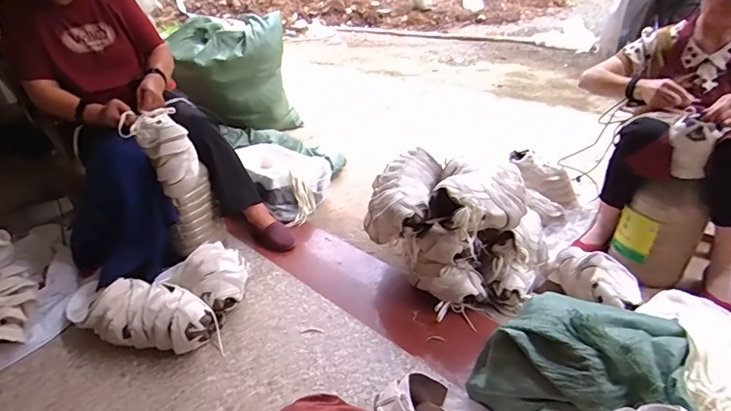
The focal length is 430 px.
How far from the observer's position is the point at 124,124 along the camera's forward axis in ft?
3.949

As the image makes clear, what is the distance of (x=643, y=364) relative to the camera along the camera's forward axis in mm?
687

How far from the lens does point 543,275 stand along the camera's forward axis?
127.5 centimetres

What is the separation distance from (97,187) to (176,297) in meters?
0.472

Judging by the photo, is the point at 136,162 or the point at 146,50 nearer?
the point at 136,162

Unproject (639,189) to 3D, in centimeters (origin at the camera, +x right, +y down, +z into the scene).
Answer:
(78.8, -4.5, 124.4)

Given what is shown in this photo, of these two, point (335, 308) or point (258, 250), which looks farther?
point (258, 250)

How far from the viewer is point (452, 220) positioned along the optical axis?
1025 mm

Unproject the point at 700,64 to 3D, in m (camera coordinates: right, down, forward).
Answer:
(1.047, -0.442, 1.351)

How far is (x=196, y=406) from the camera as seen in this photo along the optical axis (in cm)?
97.2

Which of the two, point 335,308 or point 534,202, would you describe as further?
point 534,202

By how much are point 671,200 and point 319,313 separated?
3.364ft

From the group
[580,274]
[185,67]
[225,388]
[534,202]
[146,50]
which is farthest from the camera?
[185,67]

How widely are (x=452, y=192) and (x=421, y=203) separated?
0.292ft

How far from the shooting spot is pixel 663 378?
0.713 meters

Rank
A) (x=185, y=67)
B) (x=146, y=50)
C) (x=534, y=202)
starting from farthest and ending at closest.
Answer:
(x=185, y=67)
(x=534, y=202)
(x=146, y=50)

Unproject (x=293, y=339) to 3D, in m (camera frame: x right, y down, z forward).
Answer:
(-0.185, 0.343, 1.103)

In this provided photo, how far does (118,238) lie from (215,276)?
1.228 feet

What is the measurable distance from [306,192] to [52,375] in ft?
2.915

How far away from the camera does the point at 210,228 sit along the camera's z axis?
140.2 cm

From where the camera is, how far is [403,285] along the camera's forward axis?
121.9 cm

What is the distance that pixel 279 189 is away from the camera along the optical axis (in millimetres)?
1503

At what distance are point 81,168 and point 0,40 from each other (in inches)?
16.30
